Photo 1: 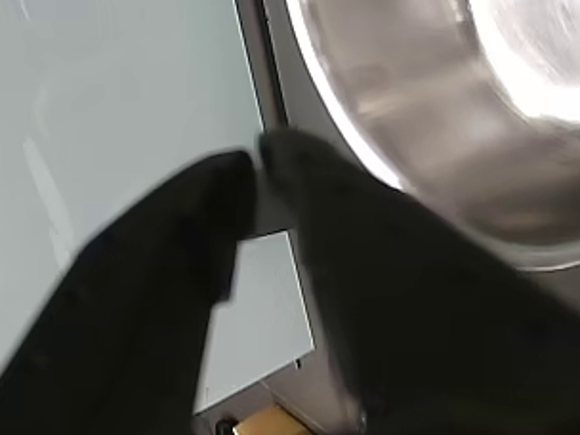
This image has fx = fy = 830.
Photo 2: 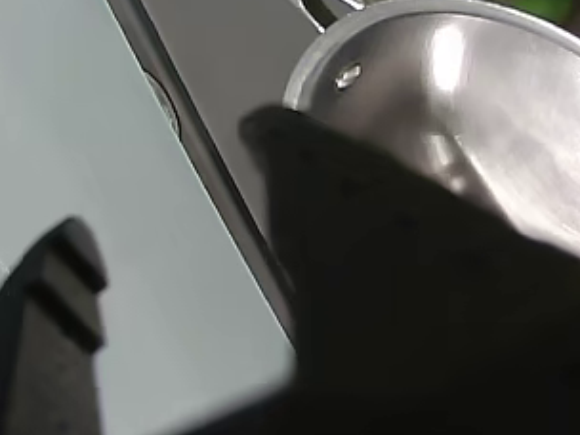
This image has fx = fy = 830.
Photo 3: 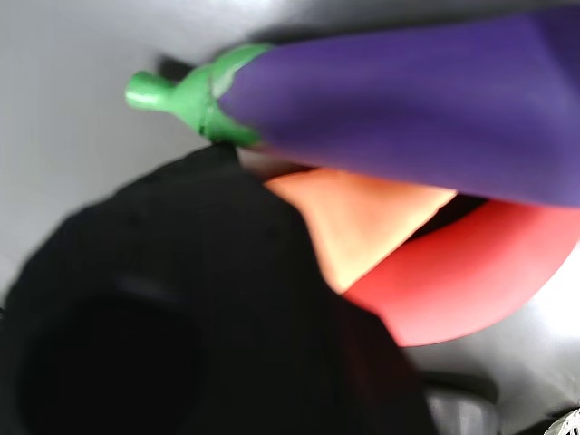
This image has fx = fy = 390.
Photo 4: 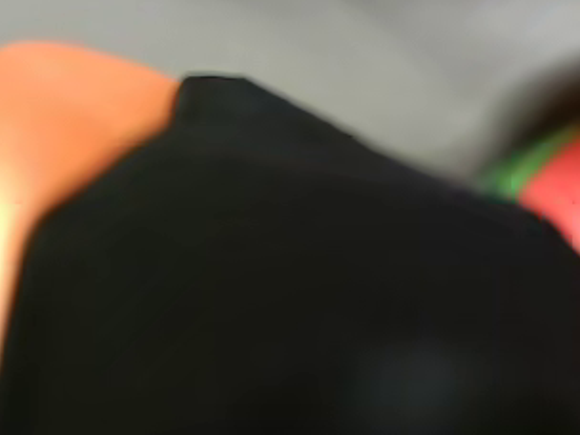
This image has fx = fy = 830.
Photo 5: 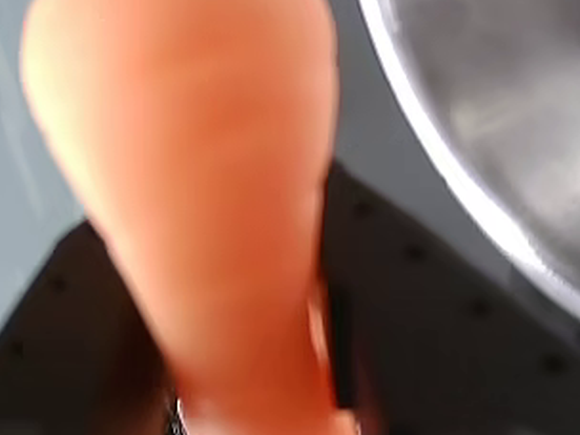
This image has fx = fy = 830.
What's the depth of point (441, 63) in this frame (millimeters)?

272 millimeters

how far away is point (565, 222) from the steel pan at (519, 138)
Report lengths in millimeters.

34 millimeters

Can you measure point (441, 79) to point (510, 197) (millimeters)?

46 millimeters

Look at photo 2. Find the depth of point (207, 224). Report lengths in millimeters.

583 millimeters

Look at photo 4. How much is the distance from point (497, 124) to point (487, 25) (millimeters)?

24 millimeters

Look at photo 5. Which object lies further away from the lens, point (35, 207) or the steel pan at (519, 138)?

point (35, 207)

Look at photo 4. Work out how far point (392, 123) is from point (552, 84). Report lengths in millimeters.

36 millimeters

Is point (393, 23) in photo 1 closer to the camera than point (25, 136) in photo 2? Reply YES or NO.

YES

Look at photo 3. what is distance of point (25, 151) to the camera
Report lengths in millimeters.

149 millimeters

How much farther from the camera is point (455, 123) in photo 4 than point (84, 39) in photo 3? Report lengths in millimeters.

53 millimeters

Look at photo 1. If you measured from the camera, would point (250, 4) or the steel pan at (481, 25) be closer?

the steel pan at (481, 25)

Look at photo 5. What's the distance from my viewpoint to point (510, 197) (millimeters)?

263 millimeters

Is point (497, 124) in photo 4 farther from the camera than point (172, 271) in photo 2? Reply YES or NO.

NO

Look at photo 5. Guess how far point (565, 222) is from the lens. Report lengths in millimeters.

259 millimeters

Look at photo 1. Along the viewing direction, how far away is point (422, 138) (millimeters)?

394 millimeters

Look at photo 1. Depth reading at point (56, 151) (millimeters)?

556 millimeters

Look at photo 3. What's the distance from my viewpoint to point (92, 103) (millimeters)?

129 millimeters

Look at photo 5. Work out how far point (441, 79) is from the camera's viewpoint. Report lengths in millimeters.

272 millimeters

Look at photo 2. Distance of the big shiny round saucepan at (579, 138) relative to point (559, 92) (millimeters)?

23 millimeters

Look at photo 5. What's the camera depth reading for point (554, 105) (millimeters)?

280 millimeters

